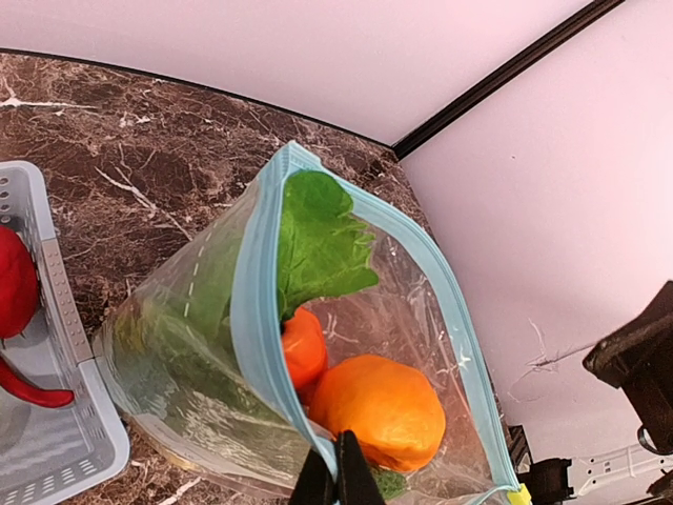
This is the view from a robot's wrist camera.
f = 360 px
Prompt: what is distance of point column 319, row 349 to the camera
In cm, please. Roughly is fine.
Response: I'd estimate 18cm.

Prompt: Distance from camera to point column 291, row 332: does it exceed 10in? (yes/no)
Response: no

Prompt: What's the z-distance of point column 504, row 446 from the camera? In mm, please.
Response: Depth: 150mm.

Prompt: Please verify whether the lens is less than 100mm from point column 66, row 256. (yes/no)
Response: no

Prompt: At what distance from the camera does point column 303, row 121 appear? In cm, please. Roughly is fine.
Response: Looks like 61cm.

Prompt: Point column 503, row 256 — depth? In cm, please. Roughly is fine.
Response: 72cm, roughly.

